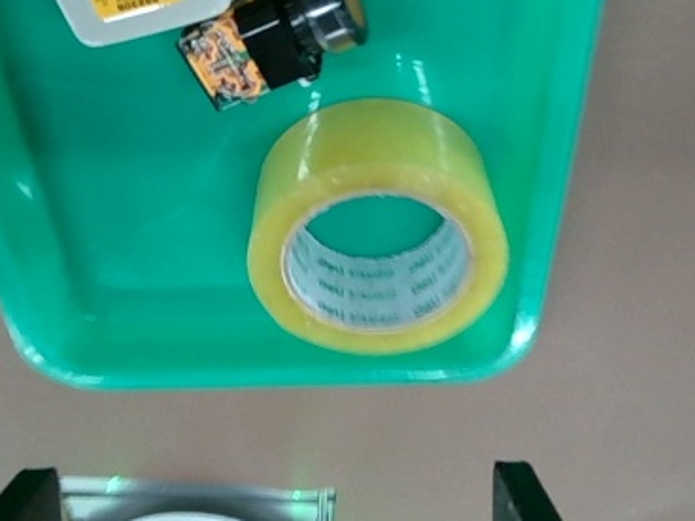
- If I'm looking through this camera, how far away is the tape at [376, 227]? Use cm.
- Approx. 36.5 centimeters.
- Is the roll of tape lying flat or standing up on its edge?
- It is lying flat, with its round opening facing up.
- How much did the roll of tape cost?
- Can't tell from the photo.
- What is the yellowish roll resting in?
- It is resting in a green tray.
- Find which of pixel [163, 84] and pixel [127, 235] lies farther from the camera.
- Pixel [127, 235].
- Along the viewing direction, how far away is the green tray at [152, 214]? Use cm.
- Approx. 35.5 centimeters.
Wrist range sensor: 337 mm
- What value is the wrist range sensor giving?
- The wrist range sensor reads 337 mm.
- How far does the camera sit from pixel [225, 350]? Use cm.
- Approx. 39.4 centimeters.
